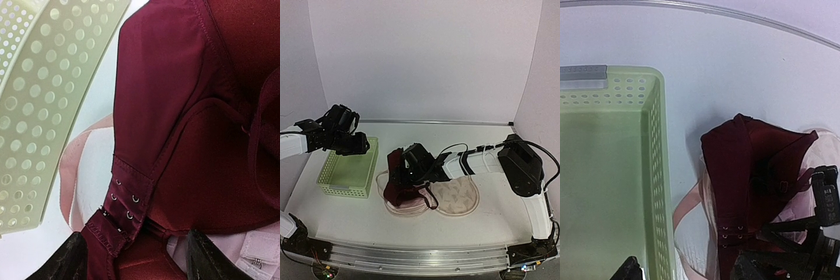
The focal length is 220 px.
**Align with the bra at pixel (741, 169): left or right?**
right

**Find the left/right offset of the basket at pixel (657, 162) relative to the tips of the gripper.**
3.3 cm to the left

**Under 60 cm from my fingertips to the bag at pixel (833, 153)? Return a boolean.**
true

**How far in front of the end effector tip, along its axis, is the bra at pixel (741, 169)?**
17.1 cm

